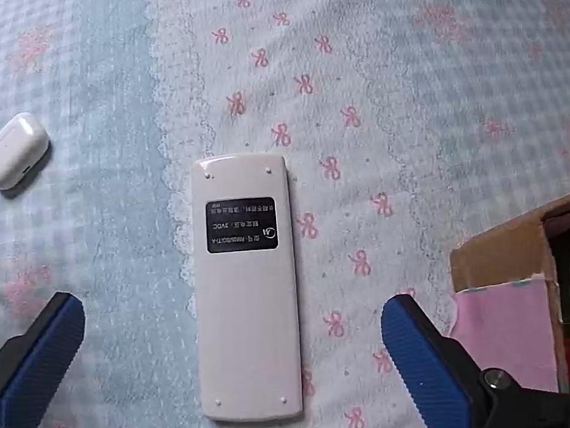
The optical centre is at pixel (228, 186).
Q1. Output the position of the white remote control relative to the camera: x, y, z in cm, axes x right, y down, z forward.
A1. 0.6, 0.8, 21.3

